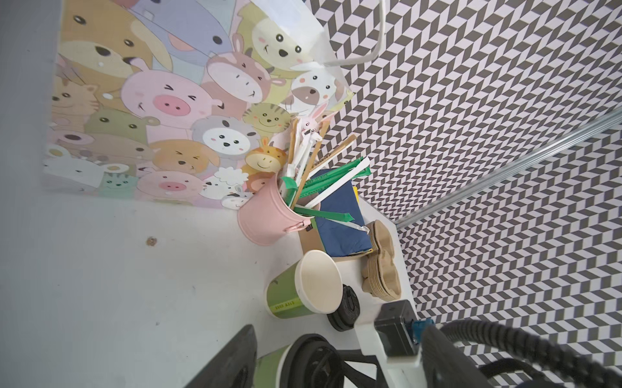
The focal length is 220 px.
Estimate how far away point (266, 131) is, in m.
0.26
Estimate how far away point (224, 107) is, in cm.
21.2
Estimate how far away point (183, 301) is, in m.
0.28
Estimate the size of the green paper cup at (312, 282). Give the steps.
Real size ≈ 12.1 cm
Opposite edges: (266, 287), (341, 279)
Size in pixels = √((341 − 266)² + (287 − 279)²) = 75 px
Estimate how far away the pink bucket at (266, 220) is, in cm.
34.5
